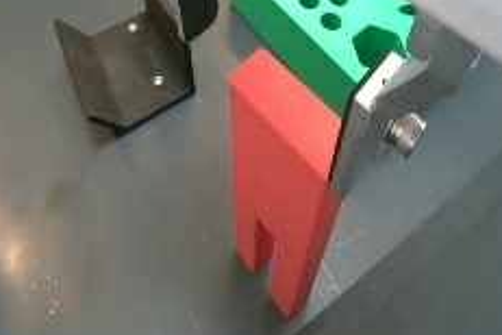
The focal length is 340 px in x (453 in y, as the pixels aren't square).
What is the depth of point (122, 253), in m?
0.282
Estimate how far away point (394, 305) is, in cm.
22.5
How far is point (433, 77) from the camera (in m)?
0.089
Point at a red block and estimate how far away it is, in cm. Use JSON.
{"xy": [283, 135], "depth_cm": 14.8}
